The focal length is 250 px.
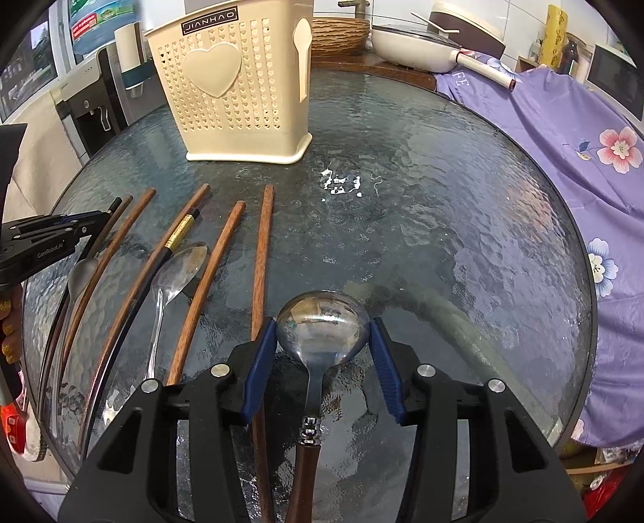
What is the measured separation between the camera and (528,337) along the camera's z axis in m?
0.120

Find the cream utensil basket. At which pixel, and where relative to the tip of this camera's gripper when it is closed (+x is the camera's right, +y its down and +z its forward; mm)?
[234, 89], offset (-72, -175, 29)

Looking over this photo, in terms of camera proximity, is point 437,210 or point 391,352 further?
point 437,210

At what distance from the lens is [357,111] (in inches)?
11.64

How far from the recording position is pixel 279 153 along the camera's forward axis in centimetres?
20.9

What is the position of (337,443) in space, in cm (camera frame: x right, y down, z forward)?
(0.8, 8.9, 9.5)

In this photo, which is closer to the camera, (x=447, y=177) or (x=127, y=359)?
(x=127, y=359)

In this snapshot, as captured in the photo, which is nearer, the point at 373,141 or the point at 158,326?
the point at 158,326

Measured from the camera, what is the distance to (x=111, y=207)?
0.180m

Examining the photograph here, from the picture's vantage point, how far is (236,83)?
0.151m

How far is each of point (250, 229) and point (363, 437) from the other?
0.485ft

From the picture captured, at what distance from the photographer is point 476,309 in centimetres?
13.4

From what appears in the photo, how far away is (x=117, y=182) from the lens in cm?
22.2

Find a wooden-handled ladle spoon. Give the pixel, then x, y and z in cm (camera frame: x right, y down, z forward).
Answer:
[323,332], at (0.1, 3.2, 10.4)

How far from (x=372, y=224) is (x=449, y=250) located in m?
0.059

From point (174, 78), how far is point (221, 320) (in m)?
0.209

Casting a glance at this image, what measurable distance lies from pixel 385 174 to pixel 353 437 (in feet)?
0.661

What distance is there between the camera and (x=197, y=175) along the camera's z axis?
21.2 cm

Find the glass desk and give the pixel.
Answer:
[423,210]

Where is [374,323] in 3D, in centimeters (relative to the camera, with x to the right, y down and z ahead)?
(2.4, 3.0, 11.0)
